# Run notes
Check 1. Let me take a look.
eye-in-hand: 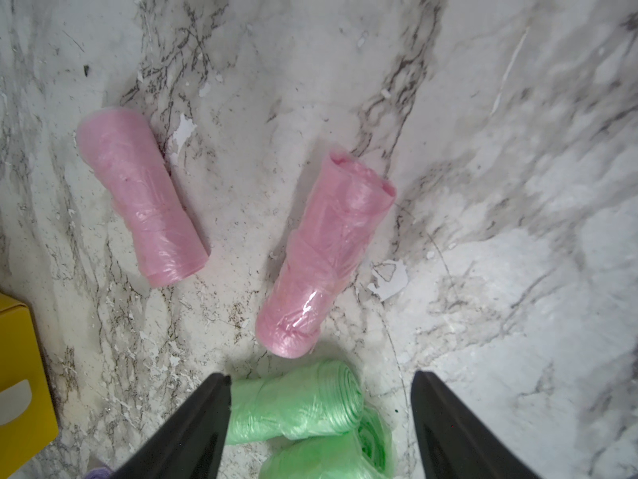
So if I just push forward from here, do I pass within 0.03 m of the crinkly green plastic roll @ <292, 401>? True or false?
false
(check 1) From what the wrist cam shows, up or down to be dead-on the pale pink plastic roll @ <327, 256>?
up
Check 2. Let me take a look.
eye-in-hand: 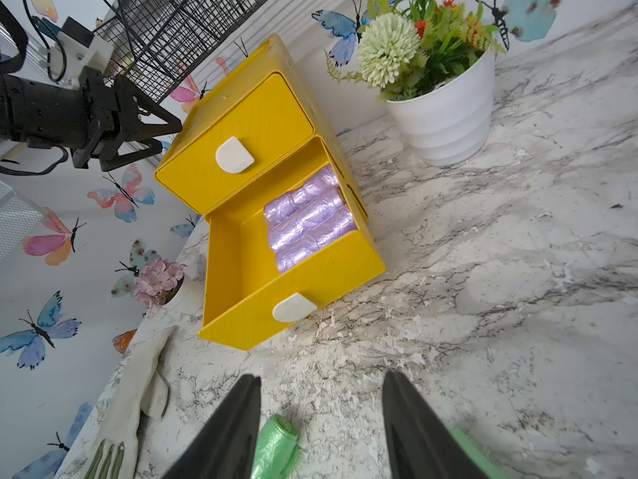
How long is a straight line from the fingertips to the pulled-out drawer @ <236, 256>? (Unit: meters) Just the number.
0.297
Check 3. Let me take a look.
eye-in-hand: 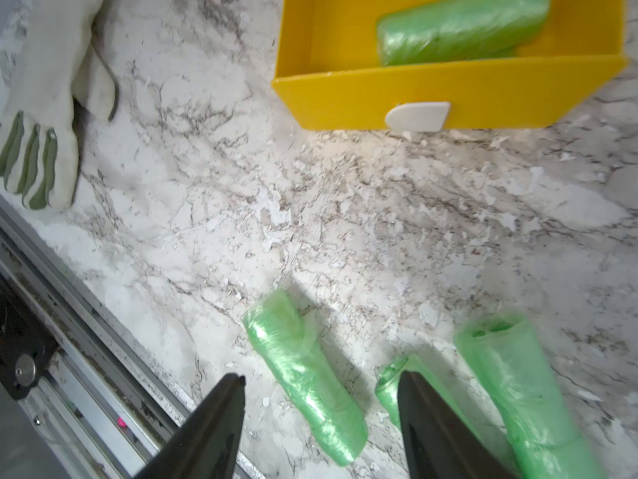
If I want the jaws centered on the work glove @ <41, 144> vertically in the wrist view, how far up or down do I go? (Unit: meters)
up 0.040
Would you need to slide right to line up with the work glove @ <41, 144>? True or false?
false
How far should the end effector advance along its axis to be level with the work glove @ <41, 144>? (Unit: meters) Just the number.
0.255
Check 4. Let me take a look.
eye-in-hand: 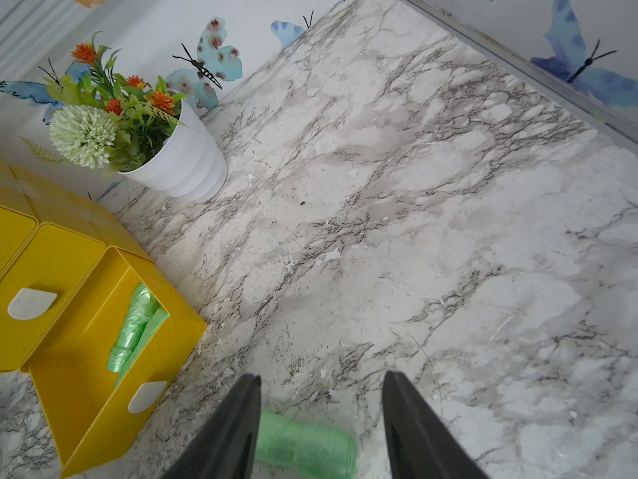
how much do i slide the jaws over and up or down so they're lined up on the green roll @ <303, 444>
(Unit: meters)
left 0.011, down 0.172
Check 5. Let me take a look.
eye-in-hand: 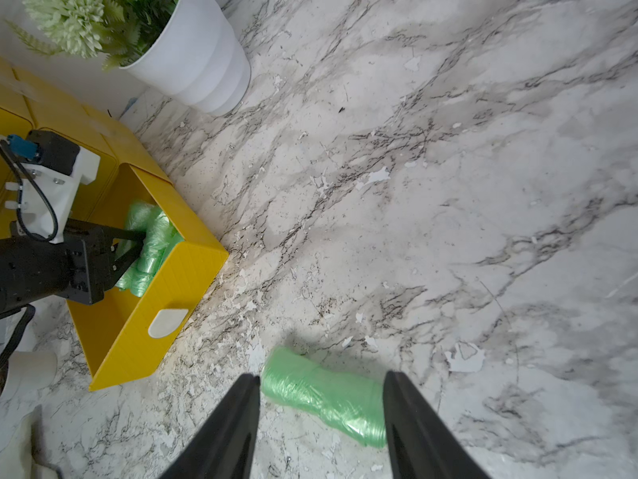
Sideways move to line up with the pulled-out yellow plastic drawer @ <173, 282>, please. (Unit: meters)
left 0.148
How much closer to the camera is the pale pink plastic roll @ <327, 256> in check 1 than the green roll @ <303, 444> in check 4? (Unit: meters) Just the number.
0.114
